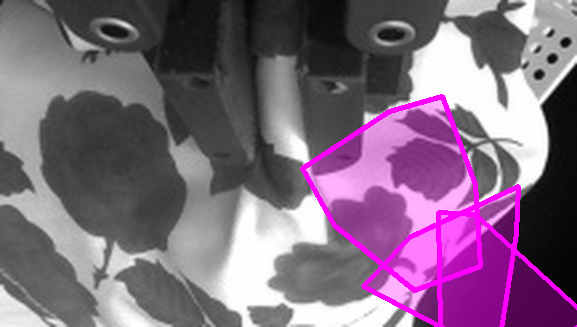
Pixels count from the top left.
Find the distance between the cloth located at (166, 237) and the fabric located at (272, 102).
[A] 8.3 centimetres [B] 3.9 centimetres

[B] 3.9 centimetres

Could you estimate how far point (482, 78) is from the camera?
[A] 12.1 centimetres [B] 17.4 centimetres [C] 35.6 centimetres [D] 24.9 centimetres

[A] 12.1 centimetres

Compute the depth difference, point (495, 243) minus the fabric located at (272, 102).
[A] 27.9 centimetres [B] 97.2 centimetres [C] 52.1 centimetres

[B] 97.2 centimetres

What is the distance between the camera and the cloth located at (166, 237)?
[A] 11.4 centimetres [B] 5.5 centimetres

[A] 11.4 centimetres

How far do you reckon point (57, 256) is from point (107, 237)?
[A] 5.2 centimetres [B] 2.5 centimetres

[B] 2.5 centimetres

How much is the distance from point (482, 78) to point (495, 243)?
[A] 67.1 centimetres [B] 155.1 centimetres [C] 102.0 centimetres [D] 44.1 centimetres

[C] 102.0 centimetres

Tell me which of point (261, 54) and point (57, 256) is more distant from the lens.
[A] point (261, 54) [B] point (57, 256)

[B] point (57, 256)

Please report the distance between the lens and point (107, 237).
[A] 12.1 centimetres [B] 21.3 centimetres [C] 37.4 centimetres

[A] 12.1 centimetres

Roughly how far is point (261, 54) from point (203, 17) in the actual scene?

1.5 centimetres.

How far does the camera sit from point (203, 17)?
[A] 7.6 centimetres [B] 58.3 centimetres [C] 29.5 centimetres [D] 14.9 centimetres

[A] 7.6 centimetres

